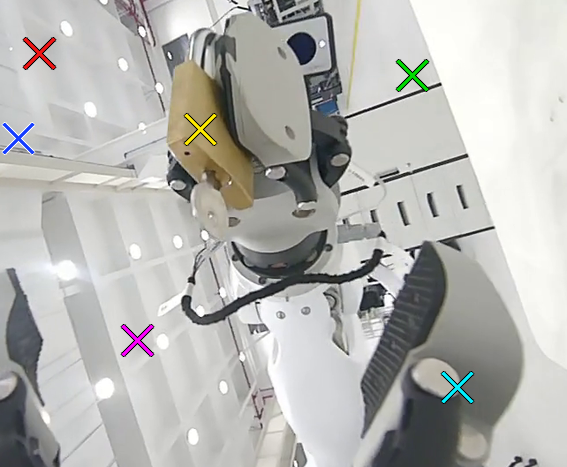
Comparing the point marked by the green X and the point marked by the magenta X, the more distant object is the point marked by the magenta X.
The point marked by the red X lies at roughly 17.1ft from the camera.
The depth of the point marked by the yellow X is 0.7ft.
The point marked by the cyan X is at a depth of 0.3ft.
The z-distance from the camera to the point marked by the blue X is 13.7ft.
